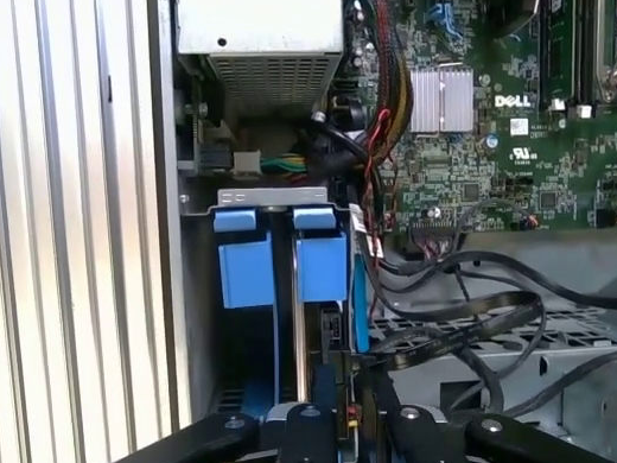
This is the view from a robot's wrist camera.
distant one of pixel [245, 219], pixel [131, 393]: pixel [131, 393]
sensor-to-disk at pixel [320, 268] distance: 19 cm
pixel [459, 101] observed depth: 32 cm
